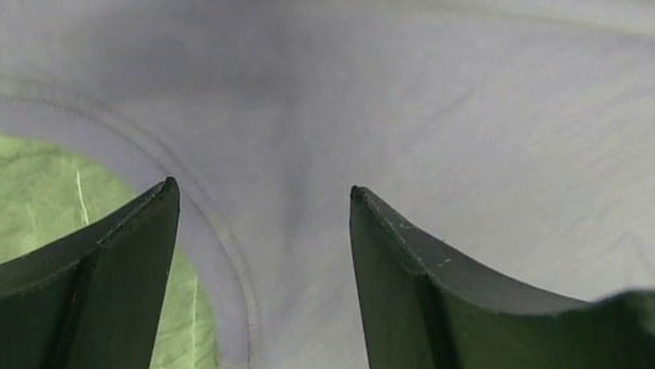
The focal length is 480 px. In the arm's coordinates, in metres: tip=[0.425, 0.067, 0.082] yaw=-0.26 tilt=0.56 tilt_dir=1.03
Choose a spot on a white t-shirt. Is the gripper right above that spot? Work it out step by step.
White t-shirt: at (276, 24)
Spot straight below the gripper: (242, 124)
Error right in the picture ≈ 0.015 m
Error up in the picture ≈ 0.044 m
Picture right, in the arm's axes = (cos(yaw), sin(yaw)) = (cos(-0.26), sin(-0.26)) = (0.966, -0.257)
Picture up, in the arm's axes = (-sin(yaw), cos(yaw)) = (0.257, 0.966)
Move = error right * picture right + error up * picture up = 0.015 * (0.966, -0.257) + 0.044 * (0.257, 0.966) = (0.026, 0.039) m
Goal = tip + move = (0.425, 0.067) + (0.026, 0.039) = (0.451, 0.106) m
Length of the move = sqrt(0.026^2 + 0.039^2) = 0.047 m
Lined up (within 0.02 m)? 0.047 >= 0.02, so no
